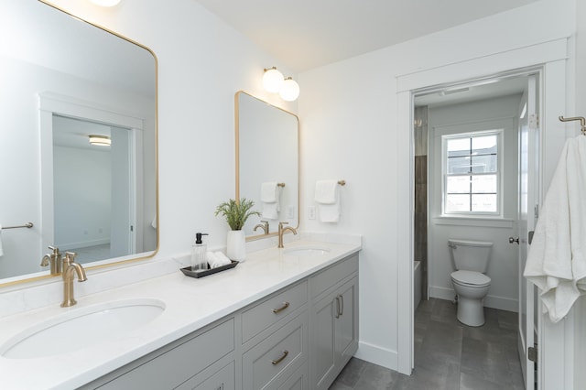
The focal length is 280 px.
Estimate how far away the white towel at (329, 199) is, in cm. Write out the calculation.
Endpoints: (328, 180), (326, 223)
Physical size ≈ 35.6 cm
Size in the image = sqrt((328 - 326)^2 + (223 - 180)^2) = 43 px
Depth = focal length * physical size / size in the image = 280 * 35.6 / 43 = 231.8 cm
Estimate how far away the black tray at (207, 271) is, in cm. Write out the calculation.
Endpoints: (180, 270), (238, 262)
Physical size ≈ 29.7 cm
Size in the image = sqrt((238 - 180)^2 + (270 - 262)^2) = 59 px
Depth = focal length * physical size / size in the image = 280 * 29.7 / 59 = 140.9 cm
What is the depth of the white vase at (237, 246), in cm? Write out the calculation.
Endpoints: (236, 230), (236, 261)
Physical size ≈ 18.8 cm
Size in the image = 261 - 230 = 31 px
Depth = focal length * physical size / size in the image = 280 * 18.8 / 31 = 169.8 cm
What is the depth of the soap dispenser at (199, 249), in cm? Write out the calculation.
Endpoints: (199, 232), (199, 271)
Physical size ≈ 20.5 cm
Size in the image = 271 - 232 = 39 px
Depth = focal length * physical size / size in the image = 280 * 20.5 / 39 = 147.2 cm
